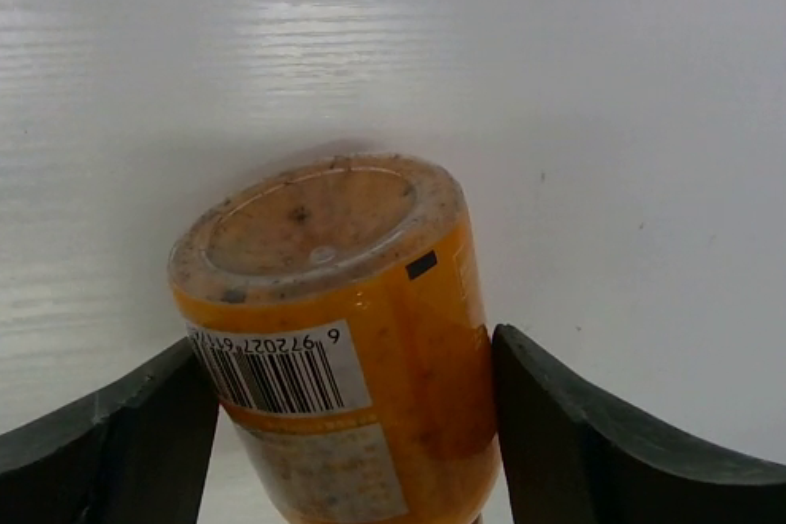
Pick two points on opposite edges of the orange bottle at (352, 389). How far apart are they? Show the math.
Real span ≈ 5.5 cm
Opposite edges: (225, 410), (490, 367)
Span in pixels = √((490 - 225)² + (410 - 367)²) = 268 px
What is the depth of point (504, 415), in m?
0.140
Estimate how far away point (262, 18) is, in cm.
15.6
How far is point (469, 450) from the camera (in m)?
0.129
